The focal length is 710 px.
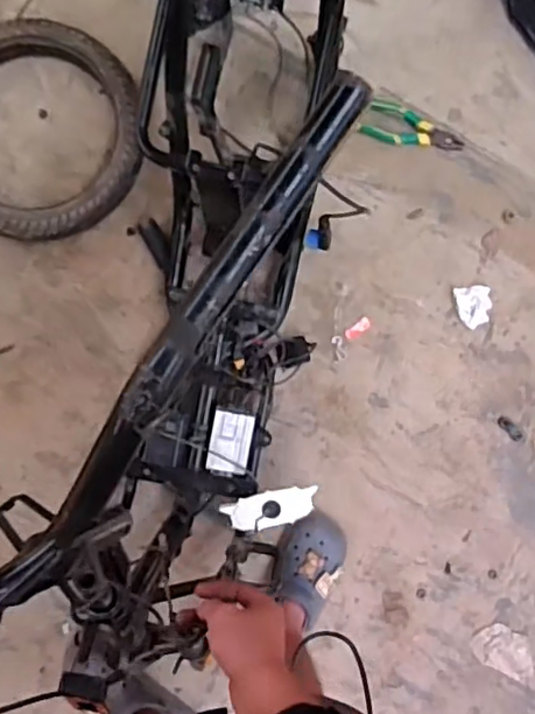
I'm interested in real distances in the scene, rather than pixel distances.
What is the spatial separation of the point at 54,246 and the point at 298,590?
0.736 meters

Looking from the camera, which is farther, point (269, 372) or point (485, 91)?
point (485, 91)

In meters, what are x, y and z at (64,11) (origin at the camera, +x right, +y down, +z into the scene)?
(-0.353, -0.599, 1.363)

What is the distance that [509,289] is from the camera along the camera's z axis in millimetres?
1311

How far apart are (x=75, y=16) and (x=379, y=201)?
62.1 centimetres

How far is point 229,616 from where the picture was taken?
564mm

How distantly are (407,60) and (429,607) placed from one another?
3.283 ft

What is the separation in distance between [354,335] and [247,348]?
204 millimetres

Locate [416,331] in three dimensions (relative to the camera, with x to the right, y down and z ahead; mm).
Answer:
(271, -43, 1293)

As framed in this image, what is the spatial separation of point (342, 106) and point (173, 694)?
1.112 meters

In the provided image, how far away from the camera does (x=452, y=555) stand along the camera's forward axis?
4.097 ft

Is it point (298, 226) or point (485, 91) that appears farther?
point (485, 91)

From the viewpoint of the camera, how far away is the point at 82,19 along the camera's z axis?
1.354 metres

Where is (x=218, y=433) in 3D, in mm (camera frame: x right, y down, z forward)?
(-81, 130, 1195)

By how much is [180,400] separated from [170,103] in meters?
0.462

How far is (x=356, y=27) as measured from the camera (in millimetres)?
1385

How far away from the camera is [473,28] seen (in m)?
1.367

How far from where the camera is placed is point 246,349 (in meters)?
1.227

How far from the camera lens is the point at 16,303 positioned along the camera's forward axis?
1.314m

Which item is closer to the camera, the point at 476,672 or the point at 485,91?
the point at 476,672

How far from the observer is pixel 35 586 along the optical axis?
1.360ft
